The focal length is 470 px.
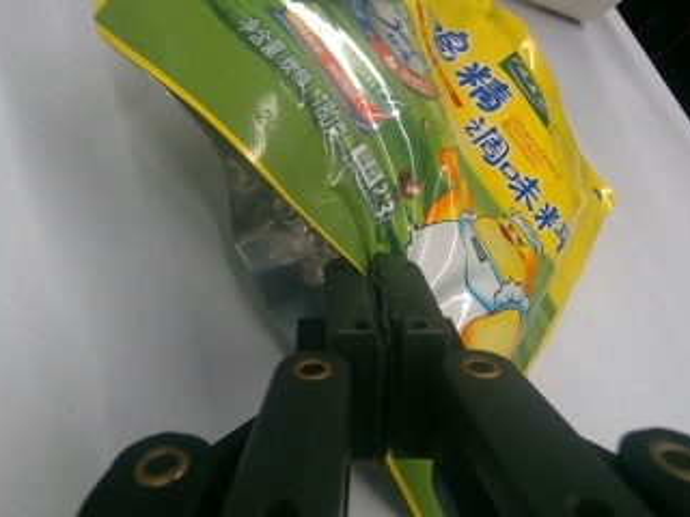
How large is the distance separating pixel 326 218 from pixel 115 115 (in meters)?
0.07

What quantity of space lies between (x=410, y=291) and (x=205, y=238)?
58 millimetres

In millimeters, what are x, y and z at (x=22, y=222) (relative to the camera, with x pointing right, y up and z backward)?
(-69, 8, -97)

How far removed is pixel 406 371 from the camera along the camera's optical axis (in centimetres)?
7.3

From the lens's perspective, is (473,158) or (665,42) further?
(665,42)

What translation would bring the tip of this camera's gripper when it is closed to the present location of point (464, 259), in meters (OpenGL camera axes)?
(0.025, 0.006, -0.008)

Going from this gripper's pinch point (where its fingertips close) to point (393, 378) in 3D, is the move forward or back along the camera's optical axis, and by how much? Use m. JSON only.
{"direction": "back", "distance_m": 0.037}

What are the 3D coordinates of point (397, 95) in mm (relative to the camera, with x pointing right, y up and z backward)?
(12, 38, -110)

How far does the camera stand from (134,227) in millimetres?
109

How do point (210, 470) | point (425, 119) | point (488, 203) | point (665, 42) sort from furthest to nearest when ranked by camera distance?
point (665, 42)
point (488, 203)
point (425, 119)
point (210, 470)

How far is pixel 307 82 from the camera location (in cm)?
9.3

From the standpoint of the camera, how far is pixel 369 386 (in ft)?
0.24

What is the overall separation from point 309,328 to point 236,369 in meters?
0.03

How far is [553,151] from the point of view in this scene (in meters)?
0.19

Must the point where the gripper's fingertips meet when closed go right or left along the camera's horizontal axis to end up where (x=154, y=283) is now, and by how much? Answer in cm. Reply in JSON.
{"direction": "left", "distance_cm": 4.9}

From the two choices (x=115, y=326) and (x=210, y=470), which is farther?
(x=115, y=326)

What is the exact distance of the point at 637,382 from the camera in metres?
0.19

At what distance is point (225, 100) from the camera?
0.277 feet

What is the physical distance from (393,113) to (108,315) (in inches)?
3.04

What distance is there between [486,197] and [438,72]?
52 millimetres

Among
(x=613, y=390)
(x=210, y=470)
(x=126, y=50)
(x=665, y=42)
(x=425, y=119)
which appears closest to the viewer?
(x=210, y=470)

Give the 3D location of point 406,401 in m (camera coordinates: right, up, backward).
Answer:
(0.010, -0.023, -0.074)

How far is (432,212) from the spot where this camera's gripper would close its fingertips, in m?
0.02

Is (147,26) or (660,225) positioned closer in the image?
(147,26)

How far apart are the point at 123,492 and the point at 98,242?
2.74 inches

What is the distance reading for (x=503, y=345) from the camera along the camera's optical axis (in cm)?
12.4

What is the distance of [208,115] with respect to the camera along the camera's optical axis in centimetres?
8.3
